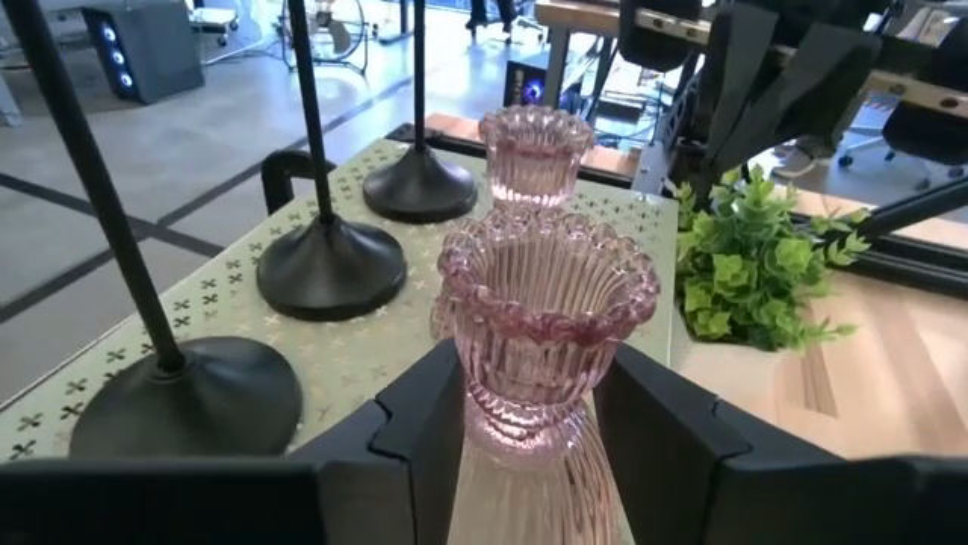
Quick one, camera's view: which side of the plant is farther from the gripper, right or left?
Answer: Right.
Which way does the plant travel if it's shoved outward, away from the photo's middle, left or right?
Answer: Right.
